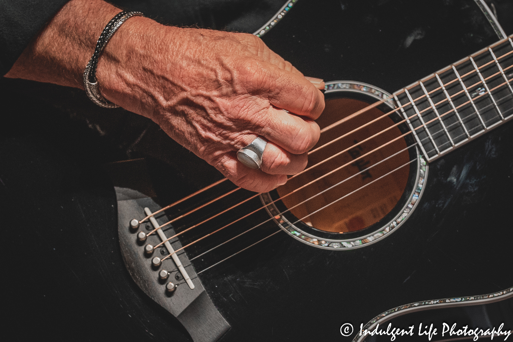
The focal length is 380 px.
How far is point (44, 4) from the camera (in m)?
0.225
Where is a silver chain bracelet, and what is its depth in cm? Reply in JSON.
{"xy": [94, 60], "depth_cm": 23.3}
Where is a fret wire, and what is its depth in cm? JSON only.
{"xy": [421, 119], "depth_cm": 30.3}
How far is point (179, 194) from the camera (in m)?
0.279
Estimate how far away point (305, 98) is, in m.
0.232
